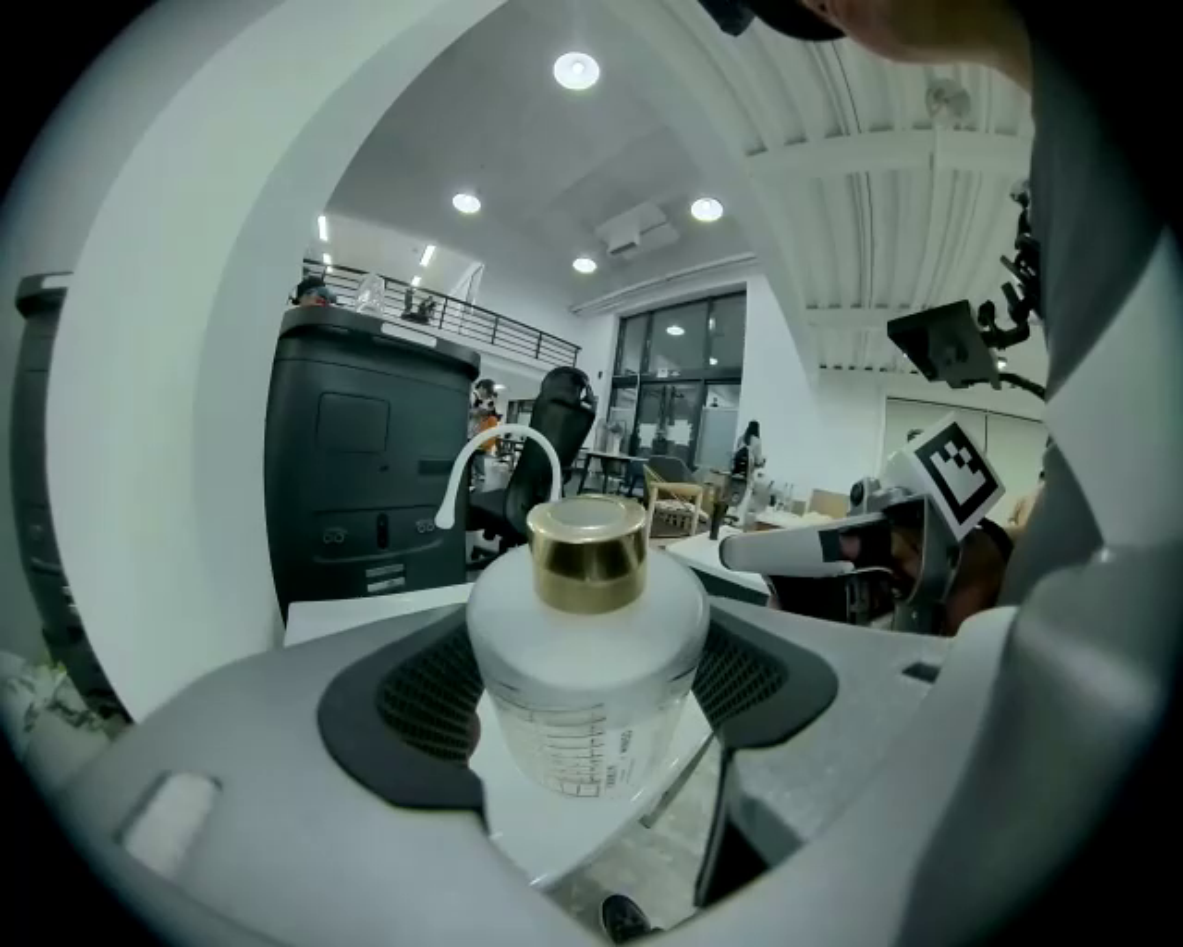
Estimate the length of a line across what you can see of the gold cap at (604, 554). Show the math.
Physical span ≈ 2.5 cm
Edge pixels: (533, 554), (646, 554)
Span in pixels = 646 - 533 = 113 px
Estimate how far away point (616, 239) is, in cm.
425.1
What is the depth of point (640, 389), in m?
6.051
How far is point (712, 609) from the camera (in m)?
0.070
